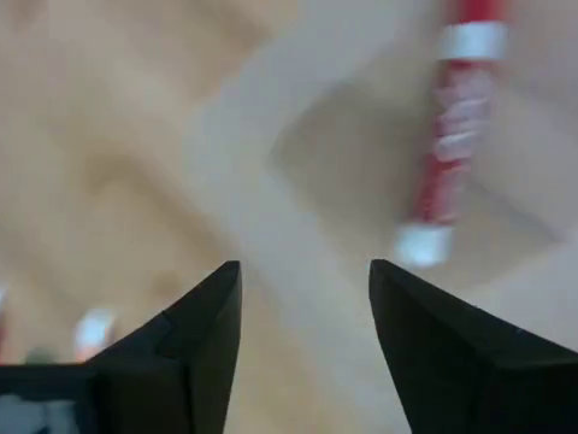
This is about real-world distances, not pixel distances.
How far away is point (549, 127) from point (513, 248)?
1.98 inches

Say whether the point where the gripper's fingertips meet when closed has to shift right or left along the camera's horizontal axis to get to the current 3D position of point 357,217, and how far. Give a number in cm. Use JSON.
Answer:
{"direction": "right", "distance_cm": 2.5}

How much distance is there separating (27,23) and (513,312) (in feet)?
1.037

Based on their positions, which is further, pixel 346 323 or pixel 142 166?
pixel 142 166

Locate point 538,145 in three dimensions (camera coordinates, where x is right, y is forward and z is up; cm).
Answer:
(9.9, 15.7, 2.8)

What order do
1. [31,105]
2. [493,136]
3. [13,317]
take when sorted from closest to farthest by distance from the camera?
[493,136] → [31,105] → [13,317]

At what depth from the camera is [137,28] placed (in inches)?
8.39

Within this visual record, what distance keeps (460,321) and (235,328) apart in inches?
1.90

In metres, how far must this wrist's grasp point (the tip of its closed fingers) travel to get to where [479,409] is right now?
0.053

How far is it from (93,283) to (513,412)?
0.828 feet

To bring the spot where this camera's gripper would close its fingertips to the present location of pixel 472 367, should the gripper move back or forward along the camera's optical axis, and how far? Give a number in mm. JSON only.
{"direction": "back", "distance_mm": 44}

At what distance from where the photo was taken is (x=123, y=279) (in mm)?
242

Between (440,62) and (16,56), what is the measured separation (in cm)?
25.6

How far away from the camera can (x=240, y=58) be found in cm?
19.6

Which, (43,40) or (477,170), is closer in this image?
(477,170)

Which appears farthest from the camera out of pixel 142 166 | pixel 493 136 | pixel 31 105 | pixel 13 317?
pixel 13 317

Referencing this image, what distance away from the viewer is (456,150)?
0.514 ft

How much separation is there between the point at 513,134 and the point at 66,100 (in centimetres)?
24.4

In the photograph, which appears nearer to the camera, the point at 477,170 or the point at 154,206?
the point at 477,170

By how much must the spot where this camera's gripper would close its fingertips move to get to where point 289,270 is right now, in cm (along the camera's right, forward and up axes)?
(-0.7, 9.6, -1.0)

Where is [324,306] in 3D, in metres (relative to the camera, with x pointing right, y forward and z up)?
(0.018, 0.202, -0.046)

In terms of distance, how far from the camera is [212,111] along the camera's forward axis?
0.206 m

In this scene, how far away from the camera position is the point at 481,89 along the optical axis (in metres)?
0.157

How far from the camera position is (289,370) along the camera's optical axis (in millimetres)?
214

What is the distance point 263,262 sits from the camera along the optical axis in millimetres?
210

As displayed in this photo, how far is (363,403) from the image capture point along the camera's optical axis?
7.96 inches

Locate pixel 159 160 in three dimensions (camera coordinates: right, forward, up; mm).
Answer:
(-74, 221, 32)
